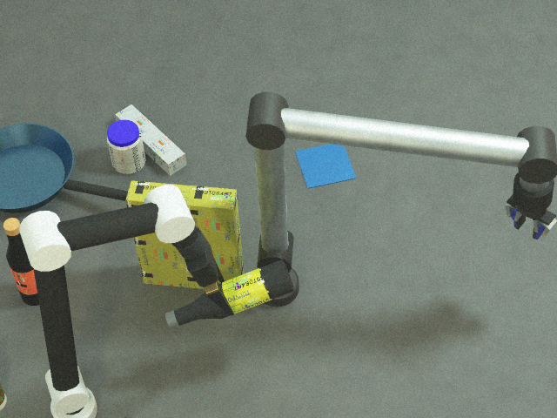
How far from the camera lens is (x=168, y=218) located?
1.738 m

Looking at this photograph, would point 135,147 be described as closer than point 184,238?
No

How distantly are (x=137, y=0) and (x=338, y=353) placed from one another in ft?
3.657

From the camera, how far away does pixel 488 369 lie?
2145 mm

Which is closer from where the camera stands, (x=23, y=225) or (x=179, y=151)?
(x=23, y=225)

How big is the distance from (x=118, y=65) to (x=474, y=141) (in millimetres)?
1092

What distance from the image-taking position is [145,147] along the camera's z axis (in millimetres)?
2480

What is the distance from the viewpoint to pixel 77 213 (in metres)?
2.402

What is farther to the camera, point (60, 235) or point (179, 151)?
point (179, 151)

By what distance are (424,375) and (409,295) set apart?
7.14 inches

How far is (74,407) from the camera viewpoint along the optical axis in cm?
203.7

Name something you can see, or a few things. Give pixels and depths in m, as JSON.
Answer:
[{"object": "jar", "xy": [125, 146], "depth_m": 2.394}, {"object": "bottle", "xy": [20, 263], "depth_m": 2.150}]

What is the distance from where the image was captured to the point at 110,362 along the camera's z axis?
217.8cm

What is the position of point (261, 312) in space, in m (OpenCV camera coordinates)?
(-0.034, 0.204, 2.238)

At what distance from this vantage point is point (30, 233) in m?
1.691

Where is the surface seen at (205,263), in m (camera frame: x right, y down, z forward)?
(-0.119, 0.089, 1.852)

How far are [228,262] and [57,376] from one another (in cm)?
40.8

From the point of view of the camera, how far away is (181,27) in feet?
8.998
